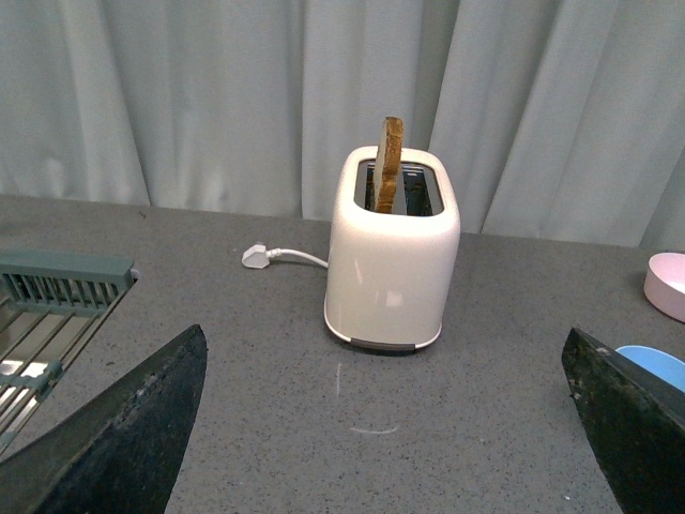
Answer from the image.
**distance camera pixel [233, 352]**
approx. 47.0 cm

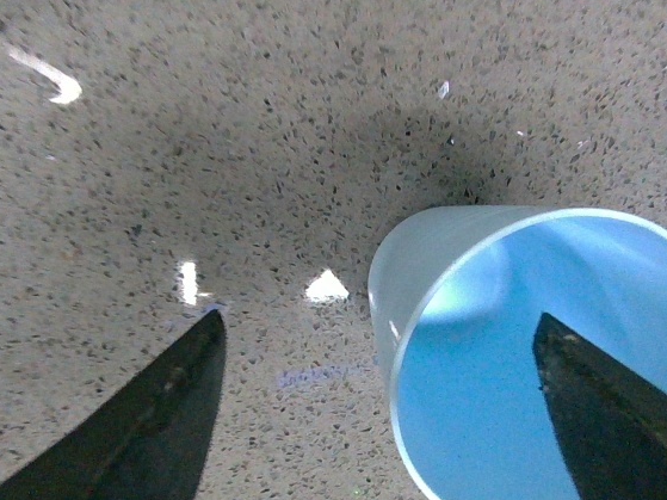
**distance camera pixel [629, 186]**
approx. 18.8 cm

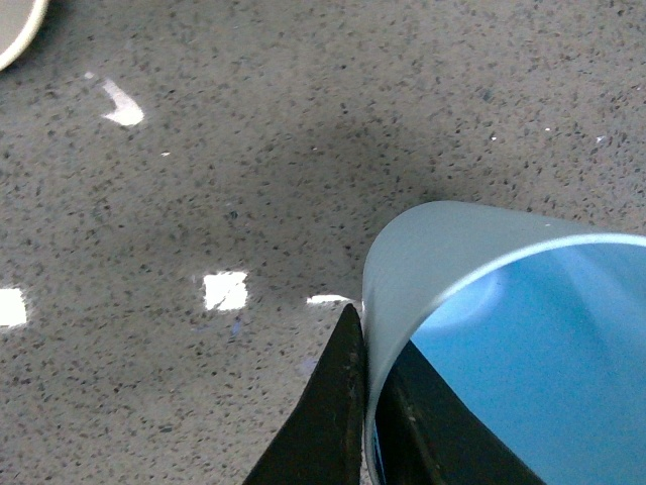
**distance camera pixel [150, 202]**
approx. 16.4 cm

